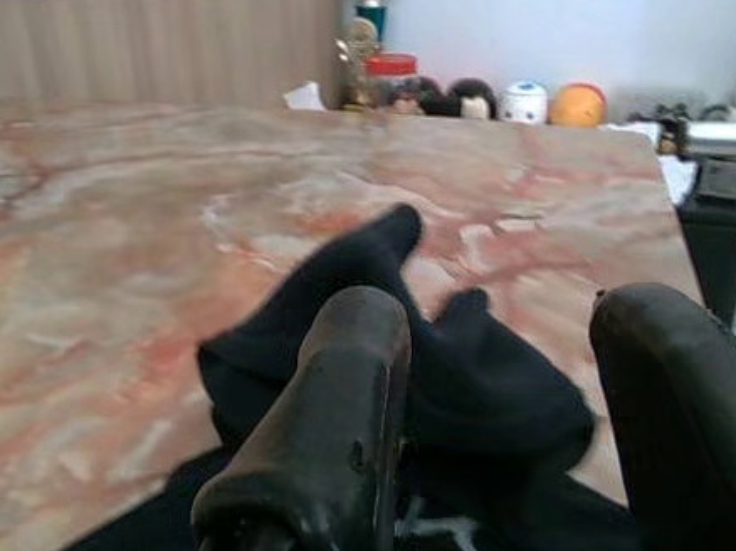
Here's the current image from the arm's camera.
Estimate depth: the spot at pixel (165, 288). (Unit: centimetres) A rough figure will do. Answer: 39 centimetres.
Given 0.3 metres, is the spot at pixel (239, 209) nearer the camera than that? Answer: No.
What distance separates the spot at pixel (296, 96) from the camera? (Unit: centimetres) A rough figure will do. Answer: 115 centimetres.
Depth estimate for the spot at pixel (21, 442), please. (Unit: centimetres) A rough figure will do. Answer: 27 centimetres.
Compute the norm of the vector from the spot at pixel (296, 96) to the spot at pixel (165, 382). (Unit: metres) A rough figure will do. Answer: 0.91 metres.
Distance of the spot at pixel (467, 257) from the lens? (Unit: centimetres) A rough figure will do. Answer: 41 centimetres.
